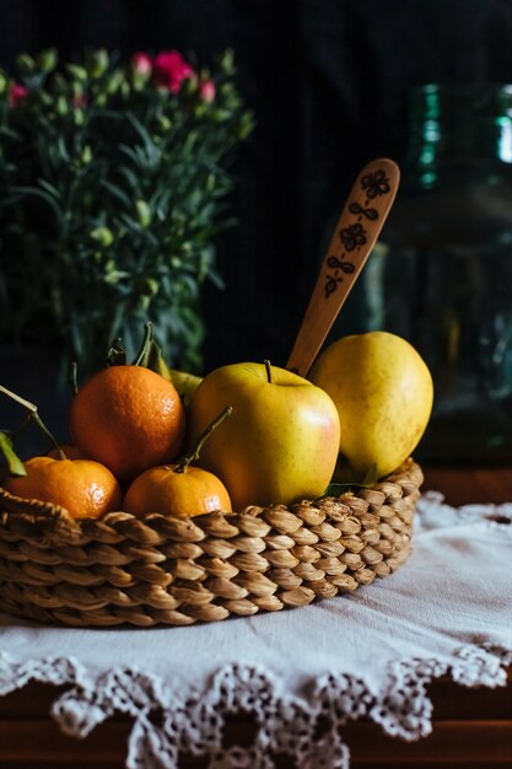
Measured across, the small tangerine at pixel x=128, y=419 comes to 2.4 inches.
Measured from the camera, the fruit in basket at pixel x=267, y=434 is 29.0 inches away.
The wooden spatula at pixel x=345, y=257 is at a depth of 32.9 inches.
